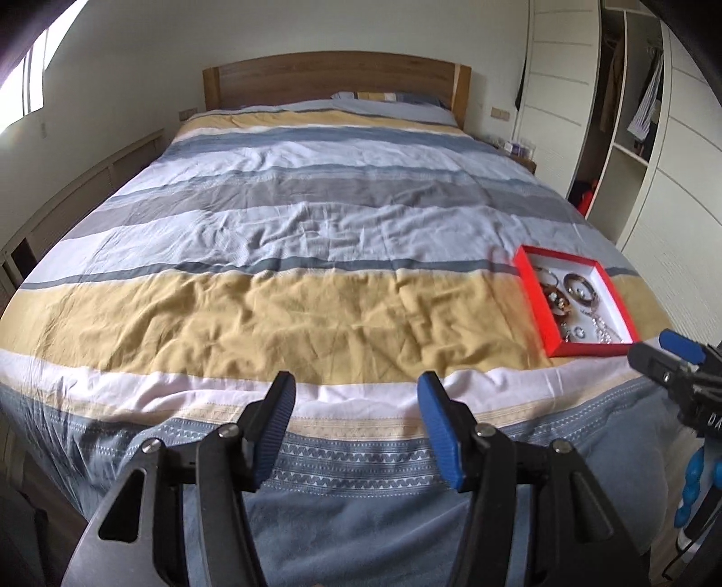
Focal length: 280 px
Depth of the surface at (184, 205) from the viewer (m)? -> around 0.527 m
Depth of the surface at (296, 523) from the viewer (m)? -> around 0.162 m
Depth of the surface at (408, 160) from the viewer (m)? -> around 0.766 m
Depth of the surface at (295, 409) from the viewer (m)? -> around 0.237 m
